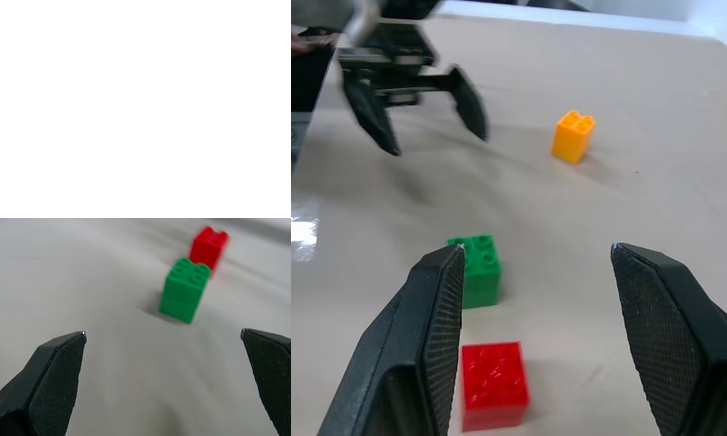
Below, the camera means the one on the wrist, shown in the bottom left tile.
viewer distance to the green cube at (185,289) (meters) = 0.173
closer to camera (the surface at (177,225) vs the surface at (250,347)) = surface at (250,347)
the surface at (197,333) z-depth (meters) = 0.192
the surface at (170,292) depth estimate (meters) = 0.179
farther of the surface at (286,344) and the surface at (174,427) = surface at (174,427)
the surface at (60,408) depth estimate (meters) = 0.073
distance from the green cube at (185,289) to the surface at (250,347) (meters) = 0.087
